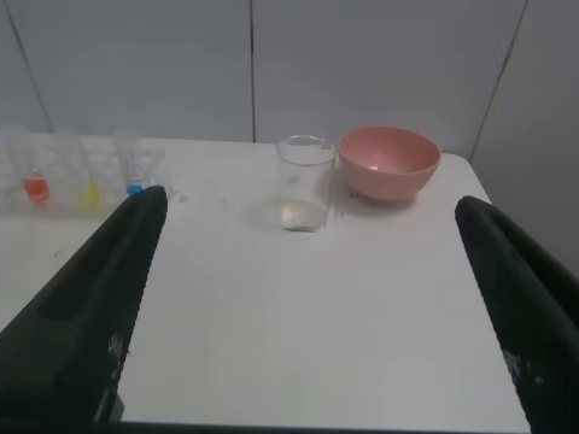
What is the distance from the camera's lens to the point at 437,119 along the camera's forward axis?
0.685 m

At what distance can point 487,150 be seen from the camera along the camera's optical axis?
0.711m

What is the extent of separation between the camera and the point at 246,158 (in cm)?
68.6

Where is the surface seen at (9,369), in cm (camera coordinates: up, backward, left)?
(-2.5, -6.1, 4.5)

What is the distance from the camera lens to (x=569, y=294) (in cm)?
8.1

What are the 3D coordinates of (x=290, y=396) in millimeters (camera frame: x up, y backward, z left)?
(-163, -353, 0)

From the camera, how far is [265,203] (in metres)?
0.583

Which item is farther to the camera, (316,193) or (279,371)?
(316,193)

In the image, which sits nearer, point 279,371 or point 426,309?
point 279,371

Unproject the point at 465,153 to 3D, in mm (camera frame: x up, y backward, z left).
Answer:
(115, -721, -319)

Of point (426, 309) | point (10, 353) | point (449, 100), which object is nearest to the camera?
point (10, 353)

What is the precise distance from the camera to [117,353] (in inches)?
3.21

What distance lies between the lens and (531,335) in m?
0.082

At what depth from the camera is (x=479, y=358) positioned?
39.0 centimetres

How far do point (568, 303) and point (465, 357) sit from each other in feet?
1.161

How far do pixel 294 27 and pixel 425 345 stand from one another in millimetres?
487

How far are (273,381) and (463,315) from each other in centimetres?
22.1

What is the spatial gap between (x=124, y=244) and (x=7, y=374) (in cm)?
3.5

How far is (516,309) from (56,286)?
97 mm

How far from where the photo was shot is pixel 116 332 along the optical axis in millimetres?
81

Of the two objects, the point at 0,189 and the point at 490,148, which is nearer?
the point at 0,189

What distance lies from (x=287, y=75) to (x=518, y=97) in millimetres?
378

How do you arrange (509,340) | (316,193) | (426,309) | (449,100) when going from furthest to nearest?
(449,100)
(316,193)
(426,309)
(509,340)
